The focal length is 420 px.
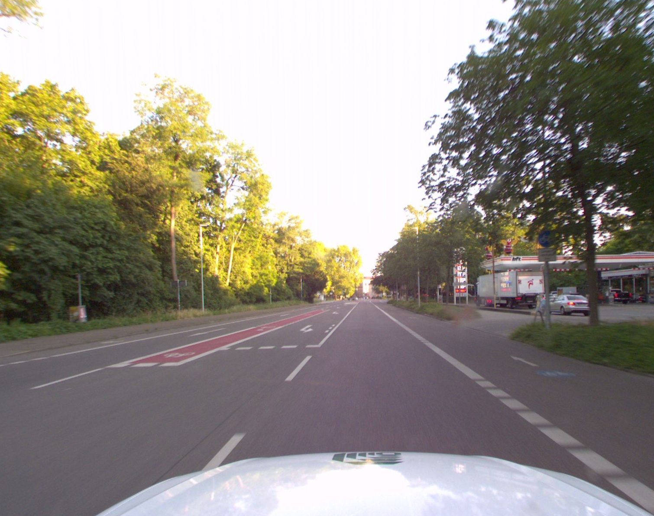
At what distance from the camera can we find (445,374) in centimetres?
773

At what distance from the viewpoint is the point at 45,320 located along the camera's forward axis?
23.3 meters

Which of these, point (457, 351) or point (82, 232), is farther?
point (82, 232)

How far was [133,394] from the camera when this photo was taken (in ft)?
23.3

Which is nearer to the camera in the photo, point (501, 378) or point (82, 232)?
point (501, 378)

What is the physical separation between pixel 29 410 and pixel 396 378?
5722 millimetres

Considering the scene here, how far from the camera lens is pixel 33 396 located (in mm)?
7360

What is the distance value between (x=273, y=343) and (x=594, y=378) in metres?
9.89

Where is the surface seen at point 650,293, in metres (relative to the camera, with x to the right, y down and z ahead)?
(36.82, 3.89, 44.68)

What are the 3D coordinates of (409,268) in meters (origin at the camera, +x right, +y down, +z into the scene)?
(8.23, 1.03, 40.59)

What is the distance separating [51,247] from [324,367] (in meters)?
18.4

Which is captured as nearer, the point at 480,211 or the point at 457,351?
the point at 457,351

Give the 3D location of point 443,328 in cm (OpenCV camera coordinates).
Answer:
(554, 330, 1928)

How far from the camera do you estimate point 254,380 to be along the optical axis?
7770 millimetres

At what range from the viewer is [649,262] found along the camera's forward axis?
1813 inches

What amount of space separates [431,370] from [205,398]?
435 cm

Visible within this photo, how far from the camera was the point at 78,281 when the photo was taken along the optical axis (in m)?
23.7

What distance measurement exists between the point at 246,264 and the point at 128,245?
107 feet

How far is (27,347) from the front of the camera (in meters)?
16.3

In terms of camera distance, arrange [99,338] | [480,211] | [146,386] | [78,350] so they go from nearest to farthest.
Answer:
[146,386] → [480,211] → [78,350] → [99,338]

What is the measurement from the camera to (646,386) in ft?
20.6

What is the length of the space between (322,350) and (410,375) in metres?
4.35

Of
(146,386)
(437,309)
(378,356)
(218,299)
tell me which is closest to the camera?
(146,386)
